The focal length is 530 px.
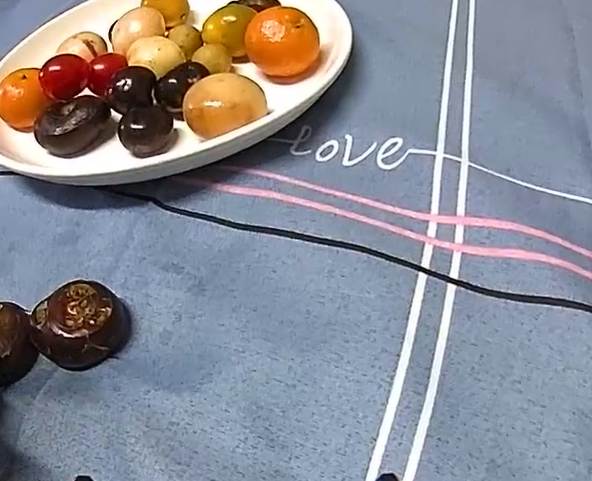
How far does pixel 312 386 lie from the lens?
0.199m

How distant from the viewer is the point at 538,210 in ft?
0.791

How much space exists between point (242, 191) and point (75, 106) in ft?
0.402

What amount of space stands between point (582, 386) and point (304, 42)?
0.239 metres

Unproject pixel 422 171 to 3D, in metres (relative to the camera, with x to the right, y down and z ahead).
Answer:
(0.065, -0.037, 0.267)

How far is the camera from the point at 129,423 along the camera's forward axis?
0.638ft

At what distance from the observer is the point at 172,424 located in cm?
19.3

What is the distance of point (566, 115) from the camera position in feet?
0.938

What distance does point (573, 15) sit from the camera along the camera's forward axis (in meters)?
0.364

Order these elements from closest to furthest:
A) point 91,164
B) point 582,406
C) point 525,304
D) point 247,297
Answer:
point 582,406, point 525,304, point 247,297, point 91,164

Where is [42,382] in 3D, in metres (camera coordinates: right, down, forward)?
(-0.114, 0.061, 0.210)

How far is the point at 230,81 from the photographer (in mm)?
278

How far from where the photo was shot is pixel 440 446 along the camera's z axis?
0.178 metres

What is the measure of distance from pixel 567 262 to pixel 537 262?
0.015m

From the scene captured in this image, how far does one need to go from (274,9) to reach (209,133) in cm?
10.1

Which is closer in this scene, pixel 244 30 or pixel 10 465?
pixel 10 465

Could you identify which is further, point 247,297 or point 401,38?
point 401,38

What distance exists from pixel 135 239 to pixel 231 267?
0.056m

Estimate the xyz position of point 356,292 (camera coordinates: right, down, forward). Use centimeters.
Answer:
(2.6, 2.2, 22.4)

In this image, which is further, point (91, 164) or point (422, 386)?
point (91, 164)

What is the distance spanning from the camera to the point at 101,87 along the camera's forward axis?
322 millimetres

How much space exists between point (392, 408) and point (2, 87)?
0.312 meters

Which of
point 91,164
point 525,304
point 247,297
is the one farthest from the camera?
point 91,164
